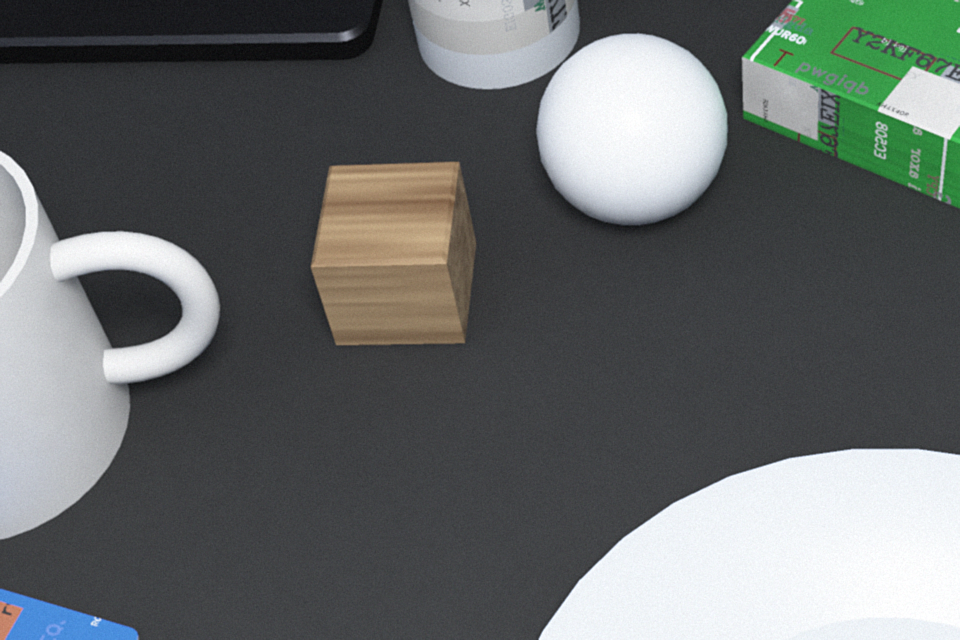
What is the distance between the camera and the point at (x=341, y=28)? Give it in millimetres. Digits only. 573
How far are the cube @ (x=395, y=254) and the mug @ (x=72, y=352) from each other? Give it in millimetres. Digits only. 90
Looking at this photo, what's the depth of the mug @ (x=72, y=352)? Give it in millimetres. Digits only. 460
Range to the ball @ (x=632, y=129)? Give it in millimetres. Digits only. 477
